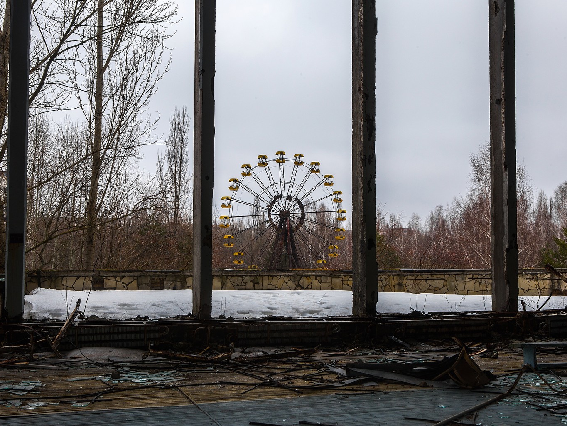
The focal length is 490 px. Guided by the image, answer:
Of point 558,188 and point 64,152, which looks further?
point 558,188

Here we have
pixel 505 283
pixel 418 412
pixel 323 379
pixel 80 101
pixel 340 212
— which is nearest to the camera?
pixel 418 412

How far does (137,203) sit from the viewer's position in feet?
23.1

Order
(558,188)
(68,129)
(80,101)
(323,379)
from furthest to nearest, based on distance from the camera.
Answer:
(558,188) > (68,129) > (80,101) > (323,379)

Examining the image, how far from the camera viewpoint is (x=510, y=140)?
4113 mm

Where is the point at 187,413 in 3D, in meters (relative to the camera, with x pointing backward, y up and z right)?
(-1.70, -0.69, -0.33)

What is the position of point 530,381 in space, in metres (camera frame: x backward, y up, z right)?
(-2.30, -0.78, 1.15)

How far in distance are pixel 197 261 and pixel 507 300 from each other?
2541 millimetres

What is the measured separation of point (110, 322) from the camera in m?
3.10

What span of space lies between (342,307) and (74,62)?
489 centimetres

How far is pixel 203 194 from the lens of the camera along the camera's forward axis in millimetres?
3362

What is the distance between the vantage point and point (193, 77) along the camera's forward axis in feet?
11.9

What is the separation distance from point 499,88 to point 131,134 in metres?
5.82

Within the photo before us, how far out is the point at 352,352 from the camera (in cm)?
321

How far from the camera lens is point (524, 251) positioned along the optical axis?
18.5 m

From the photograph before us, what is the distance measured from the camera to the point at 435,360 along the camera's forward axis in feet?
8.25

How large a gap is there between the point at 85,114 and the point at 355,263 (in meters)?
6.05

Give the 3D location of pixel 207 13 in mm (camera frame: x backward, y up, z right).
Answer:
(-3462, 1397, -536)

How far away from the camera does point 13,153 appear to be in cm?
300

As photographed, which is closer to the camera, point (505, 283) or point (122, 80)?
point (505, 283)

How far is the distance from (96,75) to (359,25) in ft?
19.4

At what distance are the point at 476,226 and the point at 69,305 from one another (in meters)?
19.3

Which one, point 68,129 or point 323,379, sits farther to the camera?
point 68,129
